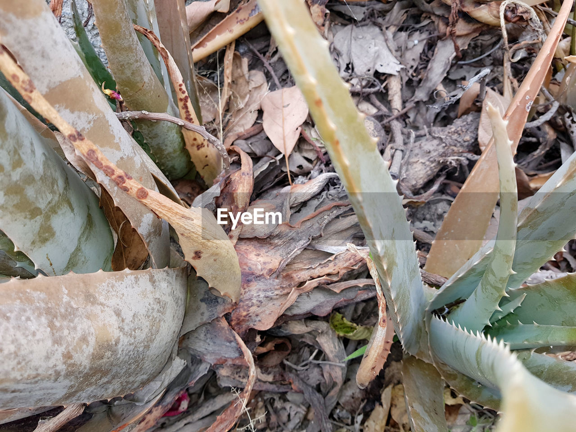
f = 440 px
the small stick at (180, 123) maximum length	5 inches
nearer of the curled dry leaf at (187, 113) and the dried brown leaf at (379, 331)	the dried brown leaf
